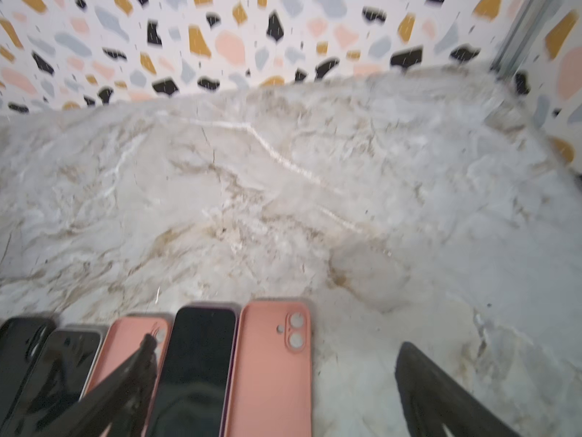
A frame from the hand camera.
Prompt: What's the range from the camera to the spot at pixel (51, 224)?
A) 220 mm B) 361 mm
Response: B

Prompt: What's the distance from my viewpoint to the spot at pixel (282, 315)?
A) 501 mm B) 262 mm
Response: B

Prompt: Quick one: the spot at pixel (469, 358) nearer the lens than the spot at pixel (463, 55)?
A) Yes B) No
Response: A

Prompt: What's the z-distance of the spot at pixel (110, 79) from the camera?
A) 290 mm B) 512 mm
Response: B

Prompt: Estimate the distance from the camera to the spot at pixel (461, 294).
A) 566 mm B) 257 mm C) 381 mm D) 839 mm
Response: B

